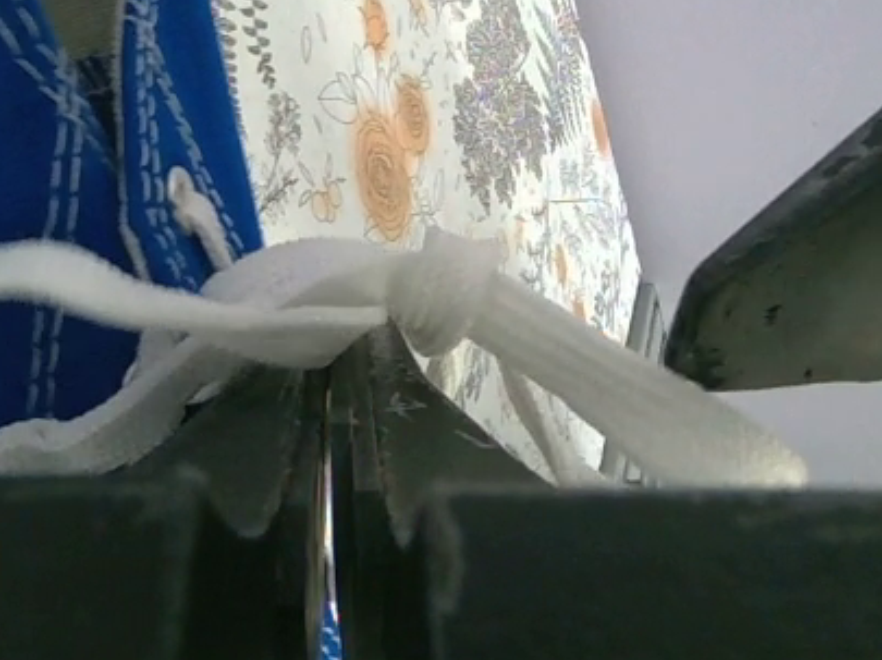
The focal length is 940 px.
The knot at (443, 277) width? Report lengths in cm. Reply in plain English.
About 1.1 centimeters.
